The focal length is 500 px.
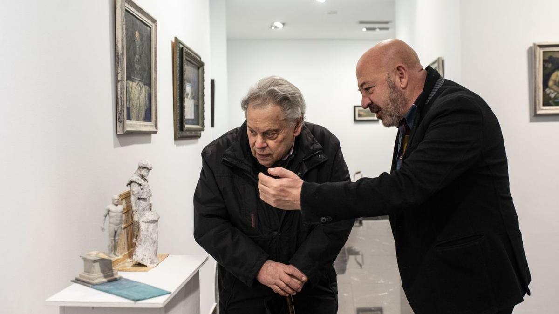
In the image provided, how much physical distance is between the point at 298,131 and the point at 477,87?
2659 mm

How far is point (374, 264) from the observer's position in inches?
253

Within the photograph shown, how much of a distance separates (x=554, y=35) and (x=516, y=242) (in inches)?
121

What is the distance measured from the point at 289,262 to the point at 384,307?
9.66 ft

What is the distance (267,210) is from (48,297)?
917 millimetres

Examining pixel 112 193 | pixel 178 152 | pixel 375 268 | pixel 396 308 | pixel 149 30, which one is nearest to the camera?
pixel 112 193

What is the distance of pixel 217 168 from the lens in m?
2.21

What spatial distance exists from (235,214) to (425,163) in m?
0.92

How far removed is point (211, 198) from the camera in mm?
2201

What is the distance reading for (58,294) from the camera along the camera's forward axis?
1.78 metres

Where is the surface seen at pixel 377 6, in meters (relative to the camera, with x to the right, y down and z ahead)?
(1.65, -2.55, 8.52)

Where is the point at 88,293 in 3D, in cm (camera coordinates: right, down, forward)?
(-69, 49, 181)

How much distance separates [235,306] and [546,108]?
327 cm

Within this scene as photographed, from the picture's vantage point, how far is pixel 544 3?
13.6 ft

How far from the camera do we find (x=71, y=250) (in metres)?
2.12

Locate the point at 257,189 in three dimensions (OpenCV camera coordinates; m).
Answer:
(-0.09, 0.14, 2.18)

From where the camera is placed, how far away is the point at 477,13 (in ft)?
14.0

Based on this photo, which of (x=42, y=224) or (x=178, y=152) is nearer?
(x=42, y=224)

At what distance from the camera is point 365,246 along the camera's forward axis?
7.50 meters

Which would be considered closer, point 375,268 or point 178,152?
point 178,152

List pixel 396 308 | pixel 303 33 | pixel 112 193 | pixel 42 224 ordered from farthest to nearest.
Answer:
1. pixel 303 33
2. pixel 396 308
3. pixel 112 193
4. pixel 42 224

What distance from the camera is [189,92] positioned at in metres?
4.20

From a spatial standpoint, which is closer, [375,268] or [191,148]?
[191,148]
